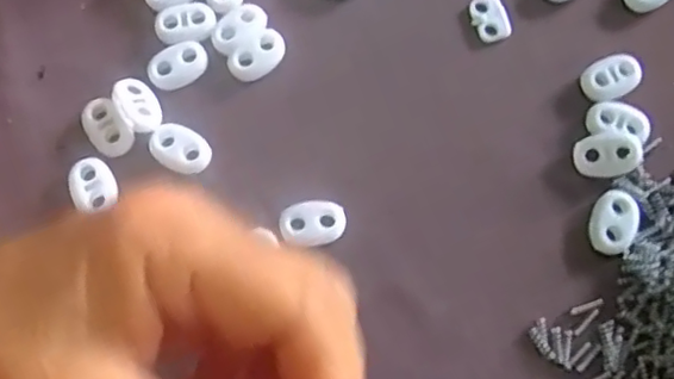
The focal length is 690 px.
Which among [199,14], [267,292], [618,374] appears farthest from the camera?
[199,14]

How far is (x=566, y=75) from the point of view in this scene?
25.9cm

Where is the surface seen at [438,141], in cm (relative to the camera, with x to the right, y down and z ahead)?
(3.8, -1.8, 25.5)

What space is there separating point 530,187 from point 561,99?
37 mm

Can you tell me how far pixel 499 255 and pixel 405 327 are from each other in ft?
0.139

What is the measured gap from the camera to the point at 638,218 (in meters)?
0.238

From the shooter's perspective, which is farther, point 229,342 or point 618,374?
point 618,374

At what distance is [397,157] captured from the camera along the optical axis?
0.252m

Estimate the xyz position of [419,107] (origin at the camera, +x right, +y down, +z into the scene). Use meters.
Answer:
(0.031, -0.031, 0.257)

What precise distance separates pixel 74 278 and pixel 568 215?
6.68 inches

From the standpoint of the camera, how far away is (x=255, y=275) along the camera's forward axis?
153 millimetres

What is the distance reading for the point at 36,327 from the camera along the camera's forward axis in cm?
15.0

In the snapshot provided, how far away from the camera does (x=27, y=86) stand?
25.5 cm

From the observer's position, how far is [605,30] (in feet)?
0.870

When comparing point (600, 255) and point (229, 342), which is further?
point (600, 255)

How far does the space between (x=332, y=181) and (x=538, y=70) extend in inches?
3.54

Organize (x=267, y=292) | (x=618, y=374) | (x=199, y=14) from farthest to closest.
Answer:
(x=199, y=14) → (x=618, y=374) → (x=267, y=292)

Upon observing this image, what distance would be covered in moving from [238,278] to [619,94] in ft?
0.556

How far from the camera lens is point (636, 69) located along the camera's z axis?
25.3 cm

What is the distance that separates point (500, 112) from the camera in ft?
0.845

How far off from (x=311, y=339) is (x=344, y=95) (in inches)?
4.85

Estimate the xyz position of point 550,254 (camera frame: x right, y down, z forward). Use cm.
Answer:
(7.5, 2.3, 24.2)

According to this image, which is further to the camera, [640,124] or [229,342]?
[640,124]
